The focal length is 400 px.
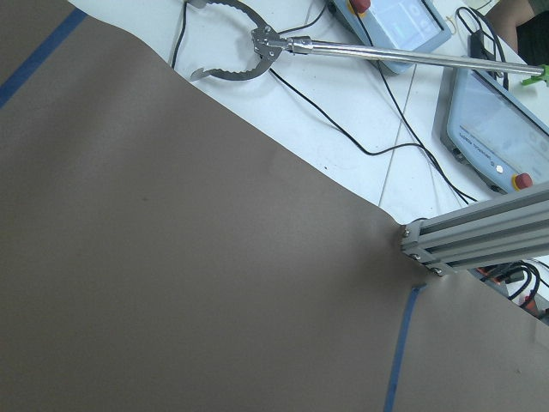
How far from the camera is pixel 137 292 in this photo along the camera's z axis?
0.288m

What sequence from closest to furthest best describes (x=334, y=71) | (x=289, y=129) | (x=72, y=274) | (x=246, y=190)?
(x=72, y=274) < (x=246, y=190) < (x=289, y=129) < (x=334, y=71)

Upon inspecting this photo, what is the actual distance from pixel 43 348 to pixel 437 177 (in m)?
0.597

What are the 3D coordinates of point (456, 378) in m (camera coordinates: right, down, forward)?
(0.190, 0.177, 0.416)

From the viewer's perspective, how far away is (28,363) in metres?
0.246

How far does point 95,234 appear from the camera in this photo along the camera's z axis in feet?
0.937

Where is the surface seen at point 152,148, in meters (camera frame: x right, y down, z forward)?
(-0.100, -0.048, 0.324)

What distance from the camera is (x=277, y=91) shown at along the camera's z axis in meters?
0.545

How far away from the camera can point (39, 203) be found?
27.3 cm

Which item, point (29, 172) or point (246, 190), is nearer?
point (29, 172)

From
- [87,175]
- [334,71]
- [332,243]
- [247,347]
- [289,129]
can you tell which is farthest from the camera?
[334,71]

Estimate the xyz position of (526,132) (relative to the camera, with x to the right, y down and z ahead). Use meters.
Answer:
(0.498, -0.150, 0.788)

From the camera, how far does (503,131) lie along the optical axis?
74.6 centimetres

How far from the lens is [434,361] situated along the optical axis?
40.7cm

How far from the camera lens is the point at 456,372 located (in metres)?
0.418

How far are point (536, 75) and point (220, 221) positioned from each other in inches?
30.98

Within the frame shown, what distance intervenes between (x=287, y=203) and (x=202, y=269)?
10.5cm

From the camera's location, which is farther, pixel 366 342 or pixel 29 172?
pixel 366 342

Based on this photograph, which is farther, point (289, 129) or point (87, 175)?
point (289, 129)

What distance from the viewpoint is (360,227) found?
16.08 inches

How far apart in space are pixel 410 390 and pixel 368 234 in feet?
0.503

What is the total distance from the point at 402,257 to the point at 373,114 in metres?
0.287

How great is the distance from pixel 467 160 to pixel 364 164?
21.4 centimetres
